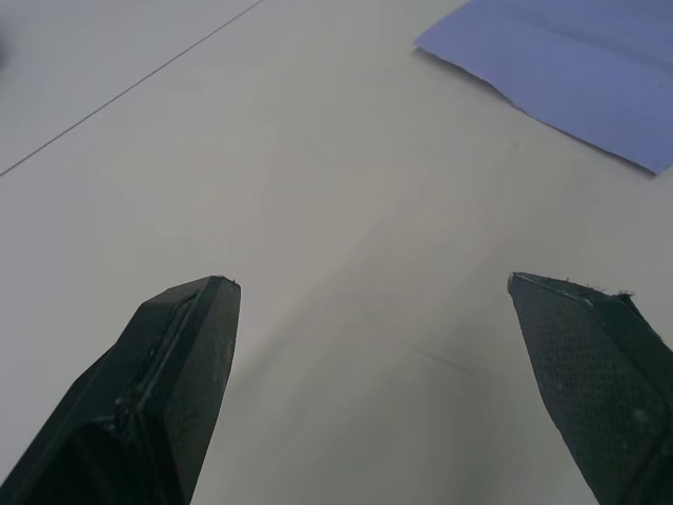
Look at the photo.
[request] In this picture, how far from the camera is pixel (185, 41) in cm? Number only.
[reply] 27.0
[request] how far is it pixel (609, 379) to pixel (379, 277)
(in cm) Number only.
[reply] 10.5
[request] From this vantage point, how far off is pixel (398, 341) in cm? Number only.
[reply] 15.0
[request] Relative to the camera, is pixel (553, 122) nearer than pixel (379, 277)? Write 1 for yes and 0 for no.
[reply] 0
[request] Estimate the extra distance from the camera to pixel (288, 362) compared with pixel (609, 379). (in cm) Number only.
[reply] 8.6
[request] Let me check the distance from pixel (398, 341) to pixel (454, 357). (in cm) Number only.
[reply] 2.0
